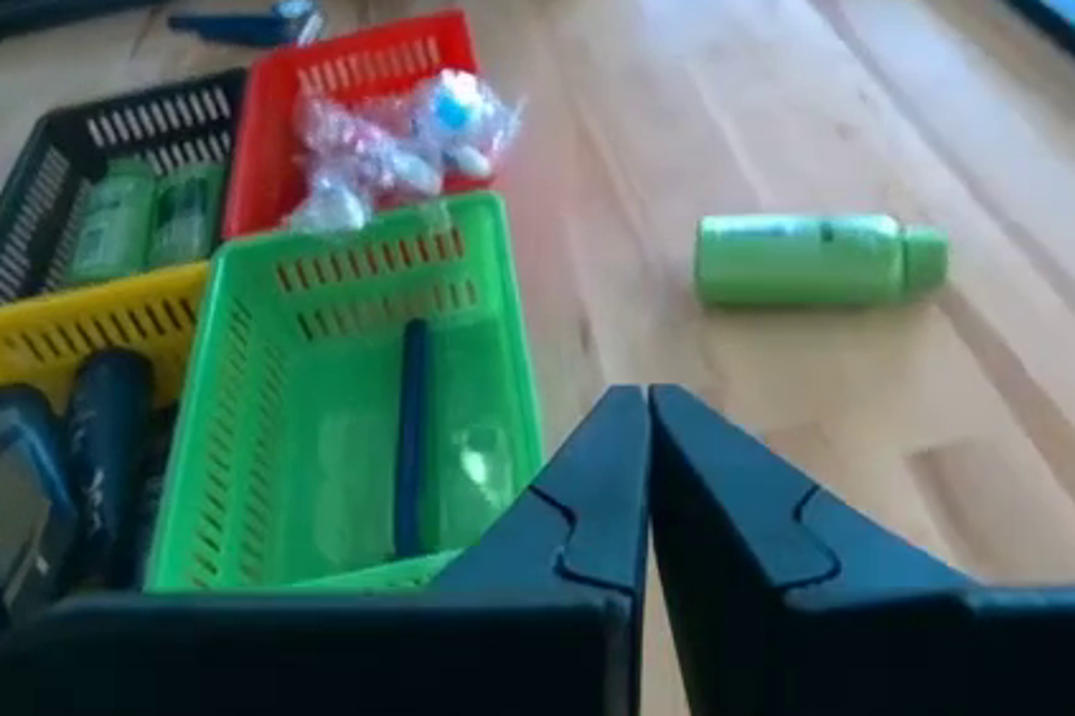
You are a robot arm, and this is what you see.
> Robot gripper fingers open to 8 cm: is the bright green mini bottle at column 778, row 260 narrow enough to fit between them?
yep
> The black basket at column 169, row 123: which way does the bright green mini bottle have to move to get there, right or left?
left
> The black basket at column 169, row 123 stays put; if you carried the cap at column 926, row 247 there, would you move it right or left across the image?
left
> Which vertical direction in the image is the cap at column 926, row 247 from the black basket at column 169, row 123? Answer up or down.
down
> The direction from the bright green mini bottle to the black basket at column 169, row 123 in the image: down or up?
up
